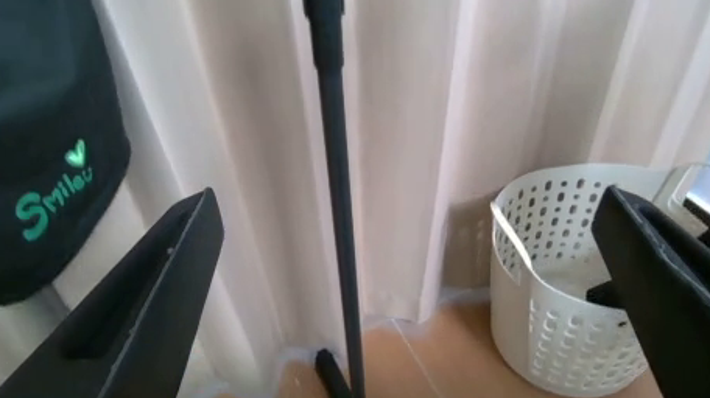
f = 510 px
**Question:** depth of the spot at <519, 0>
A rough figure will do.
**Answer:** 30 in

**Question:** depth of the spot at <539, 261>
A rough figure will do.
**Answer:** 47 in

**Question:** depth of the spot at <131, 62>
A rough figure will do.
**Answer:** 22 in

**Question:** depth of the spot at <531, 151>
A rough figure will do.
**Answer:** 39 in

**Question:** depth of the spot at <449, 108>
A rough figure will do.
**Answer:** 31 in

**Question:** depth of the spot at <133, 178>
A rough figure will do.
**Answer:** 27 in

